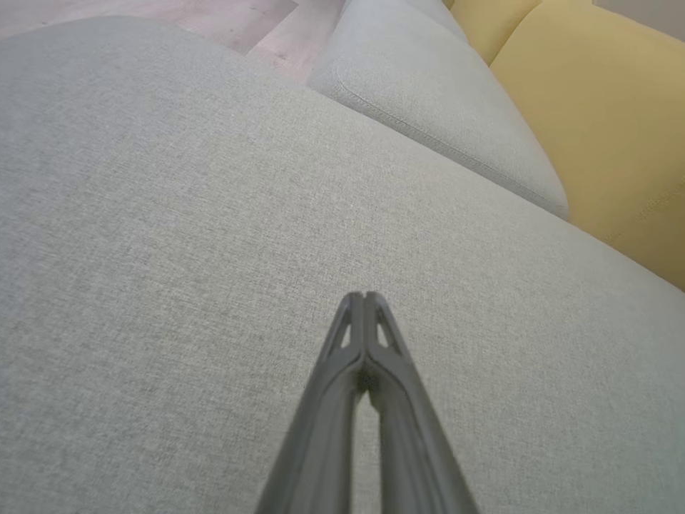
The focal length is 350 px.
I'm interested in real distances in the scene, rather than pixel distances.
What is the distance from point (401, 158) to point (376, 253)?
0.533 ft

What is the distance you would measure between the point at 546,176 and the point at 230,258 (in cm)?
69.4

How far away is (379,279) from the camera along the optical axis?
231 mm

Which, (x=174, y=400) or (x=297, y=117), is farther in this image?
(x=297, y=117)

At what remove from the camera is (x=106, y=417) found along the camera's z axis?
13.4 cm

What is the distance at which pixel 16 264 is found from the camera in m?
0.15

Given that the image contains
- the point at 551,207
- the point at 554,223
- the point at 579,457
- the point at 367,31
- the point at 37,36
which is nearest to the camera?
the point at 579,457

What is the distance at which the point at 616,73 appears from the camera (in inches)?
29.92

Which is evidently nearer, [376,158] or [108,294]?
[108,294]

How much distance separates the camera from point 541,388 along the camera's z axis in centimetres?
22.7

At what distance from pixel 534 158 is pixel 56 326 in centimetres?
78.6

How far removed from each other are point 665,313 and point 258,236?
0.50 meters

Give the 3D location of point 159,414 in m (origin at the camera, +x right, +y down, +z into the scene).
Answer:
(-0.074, 0.064, 0.141)

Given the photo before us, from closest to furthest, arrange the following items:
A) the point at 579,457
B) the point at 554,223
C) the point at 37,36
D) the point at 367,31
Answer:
the point at 579,457
the point at 37,36
the point at 554,223
the point at 367,31

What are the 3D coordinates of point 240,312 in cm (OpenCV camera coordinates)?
(-5.2, 2.8, 17.9)

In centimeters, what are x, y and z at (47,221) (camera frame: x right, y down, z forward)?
(-14.2, -1.7, 17.2)

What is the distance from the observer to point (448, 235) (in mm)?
296

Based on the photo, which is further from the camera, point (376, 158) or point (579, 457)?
point (376, 158)

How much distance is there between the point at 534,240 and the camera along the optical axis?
36.4 cm

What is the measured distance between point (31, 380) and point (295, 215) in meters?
0.16

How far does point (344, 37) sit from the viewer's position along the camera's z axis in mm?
762

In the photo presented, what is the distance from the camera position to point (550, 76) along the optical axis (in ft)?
3.27
